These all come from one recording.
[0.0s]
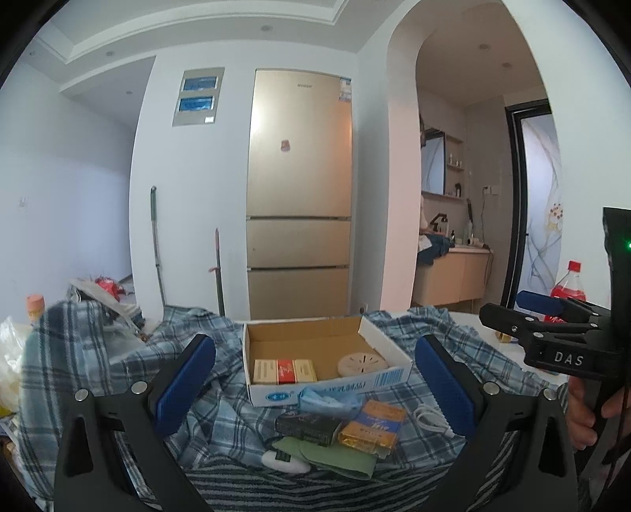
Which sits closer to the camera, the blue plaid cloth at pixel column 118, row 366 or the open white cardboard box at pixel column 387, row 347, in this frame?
Of the two, the blue plaid cloth at pixel column 118, row 366 and the open white cardboard box at pixel column 387, row 347, the one nearest the camera is the blue plaid cloth.
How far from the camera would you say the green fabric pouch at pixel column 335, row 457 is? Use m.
Looking through the camera, the green fabric pouch at pixel column 335, row 457 is about 0.17 meters away.
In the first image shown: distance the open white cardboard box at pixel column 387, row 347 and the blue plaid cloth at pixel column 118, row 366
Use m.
A string stretched from the open white cardboard box at pixel column 387, row 347 to the blue plaid cloth at pixel column 118, row 366 would measure 0.42 meters.
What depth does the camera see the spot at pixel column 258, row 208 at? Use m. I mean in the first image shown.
Seen from the camera, the spot at pixel column 258, row 208 lies at a depth of 1.11 meters.
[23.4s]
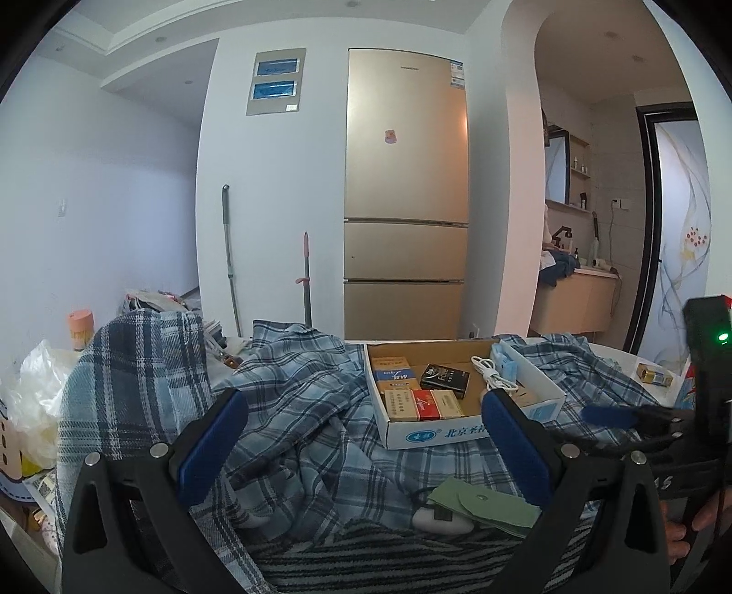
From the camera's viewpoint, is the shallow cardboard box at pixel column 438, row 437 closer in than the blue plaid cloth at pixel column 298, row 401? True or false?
true
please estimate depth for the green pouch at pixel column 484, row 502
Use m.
The estimated depth of the green pouch at pixel column 484, row 502 from the camera is 0.17 meters.
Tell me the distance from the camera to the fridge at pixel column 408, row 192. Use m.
From where the picture was taken, the fridge at pixel column 408, row 192 is about 1.06 meters away.
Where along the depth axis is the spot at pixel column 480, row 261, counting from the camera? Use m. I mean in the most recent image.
The spot at pixel column 480, row 261 is at a depth of 1.52 meters.
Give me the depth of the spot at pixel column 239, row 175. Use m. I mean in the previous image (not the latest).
The camera is separated from the spot at pixel column 239, row 175 by 1.52 meters.
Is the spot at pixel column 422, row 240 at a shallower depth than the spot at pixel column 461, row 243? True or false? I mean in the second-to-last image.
true
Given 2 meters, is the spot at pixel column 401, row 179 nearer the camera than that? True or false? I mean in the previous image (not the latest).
true
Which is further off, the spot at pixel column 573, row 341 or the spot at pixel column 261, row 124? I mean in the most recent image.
Between the spot at pixel column 573, row 341 and the spot at pixel column 261, row 124, the one lying at greater depth is the spot at pixel column 261, row 124.
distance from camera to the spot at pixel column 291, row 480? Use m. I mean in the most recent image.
The camera sees the spot at pixel column 291, row 480 at a depth of 0.20 meters.
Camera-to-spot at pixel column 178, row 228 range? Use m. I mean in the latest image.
Relative to the camera, the spot at pixel column 178, row 228 sits at a depth of 2.87 meters.
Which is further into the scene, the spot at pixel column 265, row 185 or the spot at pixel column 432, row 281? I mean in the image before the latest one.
For the spot at pixel column 265, row 185 versus the spot at pixel column 432, row 281, the deeper object is the spot at pixel column 432, row 281.
